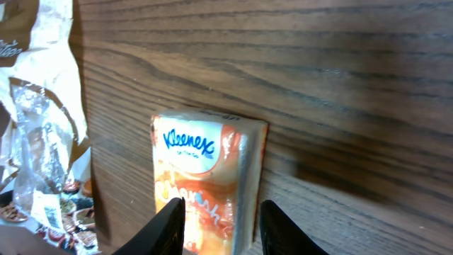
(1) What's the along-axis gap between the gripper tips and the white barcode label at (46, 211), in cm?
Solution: It's 7.5 cm.
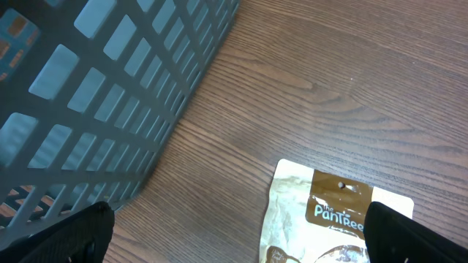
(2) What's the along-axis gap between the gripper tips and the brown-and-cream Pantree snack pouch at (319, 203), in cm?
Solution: It's 13.1 cm.
